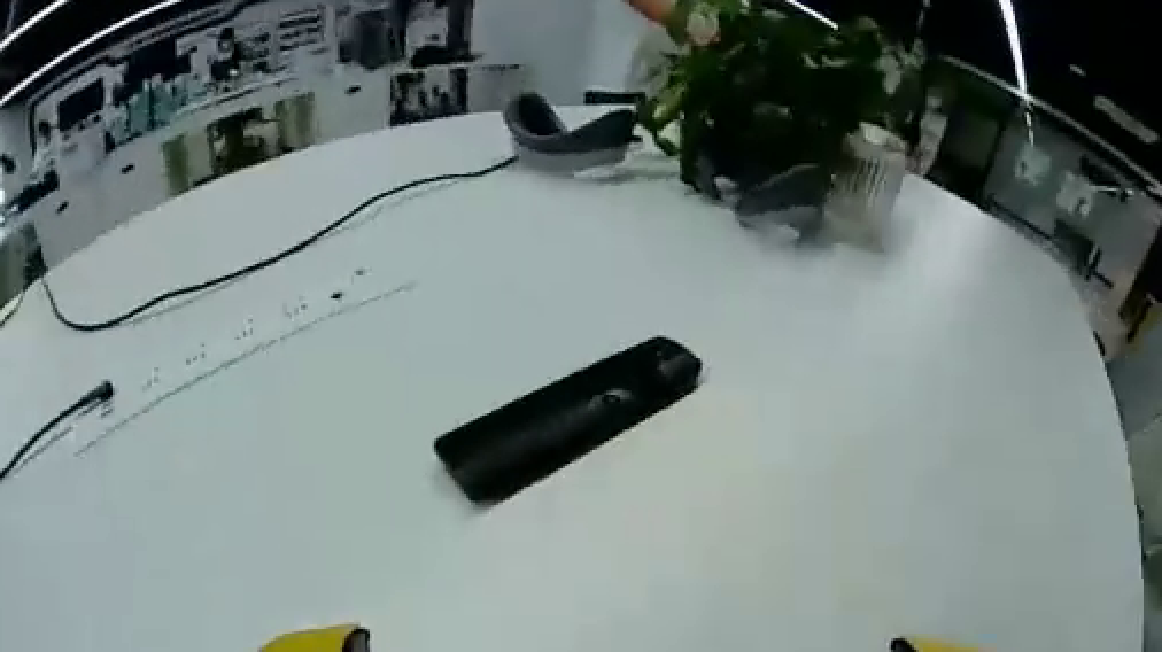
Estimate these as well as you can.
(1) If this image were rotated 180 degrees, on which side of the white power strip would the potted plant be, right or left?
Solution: Left
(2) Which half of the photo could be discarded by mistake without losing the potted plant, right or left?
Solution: Left
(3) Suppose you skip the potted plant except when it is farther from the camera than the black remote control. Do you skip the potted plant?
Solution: No
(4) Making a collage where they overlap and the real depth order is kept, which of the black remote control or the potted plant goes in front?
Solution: The black remote control
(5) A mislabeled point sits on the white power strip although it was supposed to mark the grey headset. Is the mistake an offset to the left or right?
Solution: Left
